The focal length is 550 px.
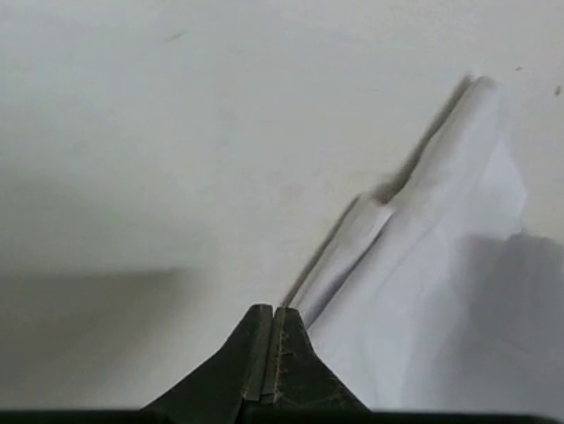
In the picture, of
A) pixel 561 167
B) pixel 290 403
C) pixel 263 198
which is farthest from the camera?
pixel 561 167

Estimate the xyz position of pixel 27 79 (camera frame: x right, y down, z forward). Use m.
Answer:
(-0.056, -0.029, 0.123)

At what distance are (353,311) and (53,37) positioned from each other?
151mm

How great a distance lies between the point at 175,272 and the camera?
172mm

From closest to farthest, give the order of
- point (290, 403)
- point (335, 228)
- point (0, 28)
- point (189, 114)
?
point (290, 403) < point (0, 28) < point (189, 114) < point (335, 228)

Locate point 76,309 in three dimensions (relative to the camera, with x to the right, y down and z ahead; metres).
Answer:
(-0.057, 0.027, 0.152)

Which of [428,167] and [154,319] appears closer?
[154,319]

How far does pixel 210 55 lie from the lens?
152mm

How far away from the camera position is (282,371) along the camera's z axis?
0.093 m

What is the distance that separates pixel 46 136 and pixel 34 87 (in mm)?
11

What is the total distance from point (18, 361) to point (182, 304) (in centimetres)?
5.1

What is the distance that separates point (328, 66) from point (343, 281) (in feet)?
0.287

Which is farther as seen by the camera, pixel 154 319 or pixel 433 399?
pixel 433 399

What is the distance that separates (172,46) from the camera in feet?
0.472

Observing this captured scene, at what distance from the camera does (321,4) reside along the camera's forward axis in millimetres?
171

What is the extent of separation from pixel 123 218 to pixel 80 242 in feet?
0.043

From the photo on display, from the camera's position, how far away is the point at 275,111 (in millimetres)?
174

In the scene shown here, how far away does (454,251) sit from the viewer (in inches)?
10.74

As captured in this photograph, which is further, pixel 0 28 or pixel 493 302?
pixel 493 302

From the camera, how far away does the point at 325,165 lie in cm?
20.0

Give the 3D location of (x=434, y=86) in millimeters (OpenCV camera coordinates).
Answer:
(62, -51, 226)

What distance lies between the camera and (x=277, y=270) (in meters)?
0.204

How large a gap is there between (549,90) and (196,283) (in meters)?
0.229
